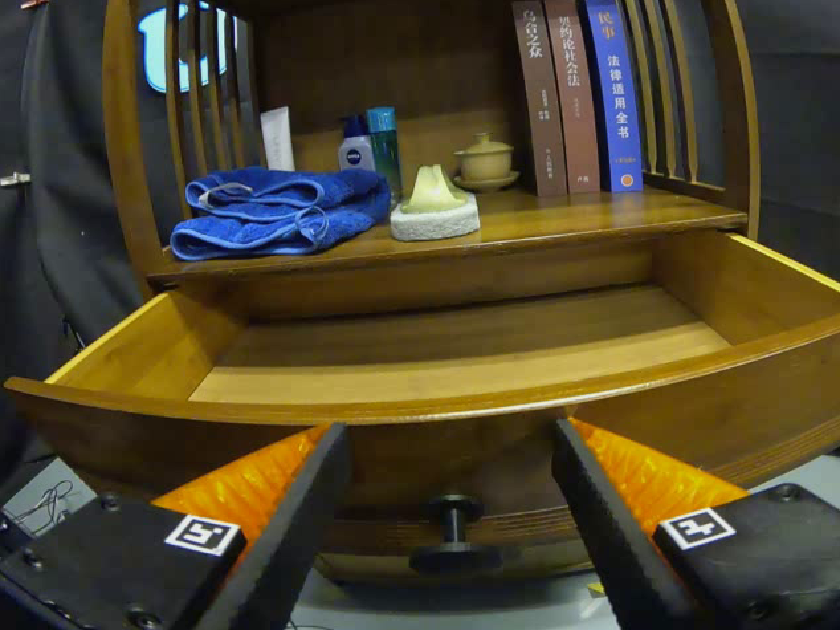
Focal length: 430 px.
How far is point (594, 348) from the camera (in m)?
0.344
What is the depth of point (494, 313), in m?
0.426
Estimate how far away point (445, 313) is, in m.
0.436
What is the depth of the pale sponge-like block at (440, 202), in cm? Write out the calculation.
Actual size ≈ 5.9 cm
Edge pixels: (403, 202), (476, 202)
Apparent size = 476 - 403 = 73 px
Distance from the camera = focal length × actual size / apparent size = 430 × 5.9 / 73 = 34.8 cm
